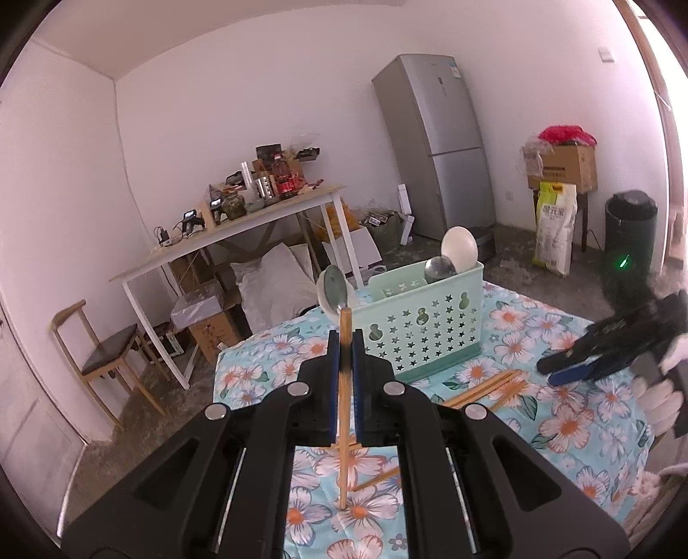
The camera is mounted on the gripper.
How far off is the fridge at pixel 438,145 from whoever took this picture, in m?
Maybe 1.801 meters.
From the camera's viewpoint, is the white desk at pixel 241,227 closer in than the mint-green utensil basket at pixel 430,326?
no
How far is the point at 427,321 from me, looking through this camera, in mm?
Approximately 303 millimeters.
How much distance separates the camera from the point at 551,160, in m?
Looks like 1.132 meters.
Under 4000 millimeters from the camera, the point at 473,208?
yes
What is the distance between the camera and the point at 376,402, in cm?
It's roughly 7.6 centimeters from the lens.
